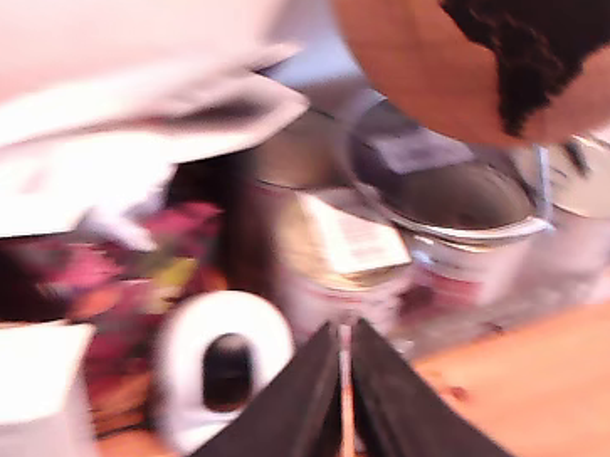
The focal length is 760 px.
lens-to-pixel (404,405) distance: 100 mm
estimated depth of pixel (380,434): 96 mm
viewer distance to pixel (283,452): 89 mm
depth of pixel (481,451): 89 mm
Distance (pixel (380,434), pixel (283,452)): 14 mm
